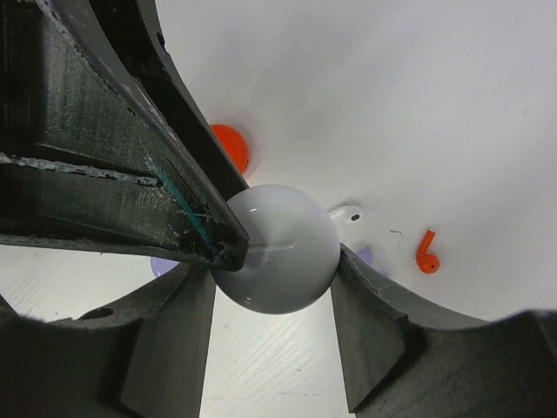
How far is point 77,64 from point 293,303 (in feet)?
0.312

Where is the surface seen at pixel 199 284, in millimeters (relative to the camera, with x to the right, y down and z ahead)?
(-25, 24, 108)

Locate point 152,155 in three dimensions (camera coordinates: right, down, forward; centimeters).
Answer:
(-3.4, -1.5, 9.3)

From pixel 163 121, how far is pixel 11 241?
0.171ft

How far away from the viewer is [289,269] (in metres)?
0.116

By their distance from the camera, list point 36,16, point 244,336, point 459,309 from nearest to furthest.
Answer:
point 36,16, point 459,309, point 244,336

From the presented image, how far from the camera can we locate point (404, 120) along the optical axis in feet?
0.833

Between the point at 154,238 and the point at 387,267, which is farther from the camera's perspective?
the point at 387,267

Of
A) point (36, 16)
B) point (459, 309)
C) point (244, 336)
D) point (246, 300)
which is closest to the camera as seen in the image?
point (36, 16)

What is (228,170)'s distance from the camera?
0.130 meters

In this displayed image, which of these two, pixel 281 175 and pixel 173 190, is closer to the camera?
pixel 173 190

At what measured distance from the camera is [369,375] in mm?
86

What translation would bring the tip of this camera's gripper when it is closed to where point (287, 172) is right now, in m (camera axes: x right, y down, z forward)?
(0.009, -0.046, 0.122)

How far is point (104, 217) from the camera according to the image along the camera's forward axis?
0.327 feet

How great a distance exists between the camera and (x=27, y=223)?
0.313 feet

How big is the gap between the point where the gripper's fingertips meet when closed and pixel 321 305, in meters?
0.141

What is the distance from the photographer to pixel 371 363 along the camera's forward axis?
0.085 meters

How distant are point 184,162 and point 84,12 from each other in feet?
0.142

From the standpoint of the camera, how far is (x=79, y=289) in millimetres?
309

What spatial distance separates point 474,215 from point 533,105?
0.086 m

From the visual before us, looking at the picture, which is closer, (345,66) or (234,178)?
(234,178)

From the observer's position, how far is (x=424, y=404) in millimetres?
62

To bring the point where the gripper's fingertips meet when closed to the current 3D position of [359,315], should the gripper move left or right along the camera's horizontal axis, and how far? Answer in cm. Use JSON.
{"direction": "right", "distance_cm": 2.5}

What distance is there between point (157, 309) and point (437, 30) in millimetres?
271

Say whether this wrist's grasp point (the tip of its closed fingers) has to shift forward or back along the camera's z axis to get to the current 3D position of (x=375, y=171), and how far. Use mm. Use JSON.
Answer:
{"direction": "forward", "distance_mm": 110}

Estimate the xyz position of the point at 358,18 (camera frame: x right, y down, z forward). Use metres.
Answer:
(0.060, -0.145, 0.256)
